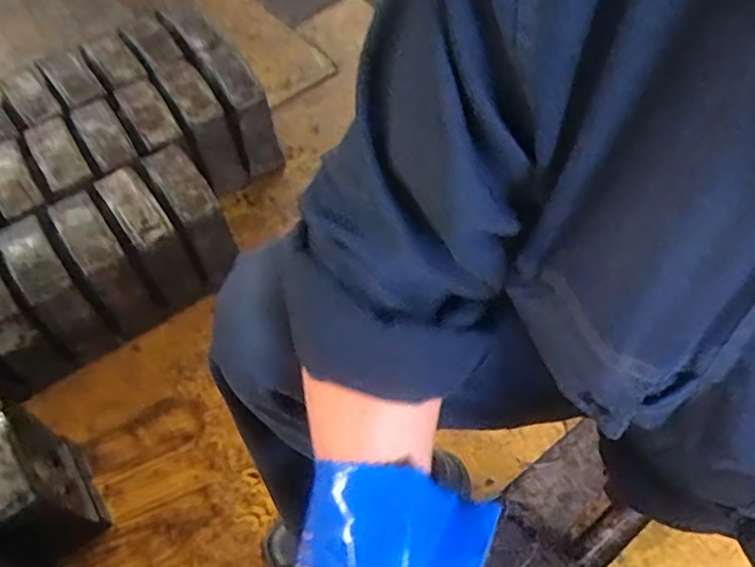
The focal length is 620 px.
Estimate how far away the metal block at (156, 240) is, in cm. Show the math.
Endpoints: (113, 173), (192, 303)
Physical span ≈ 22.6 cm
Span in pixels = √((192 - 113)² + (303 - 173)²) = 152 px
Distance = focal length × physical span / span in pixels = 620 × 22.6 / 152 = 92.2 cm
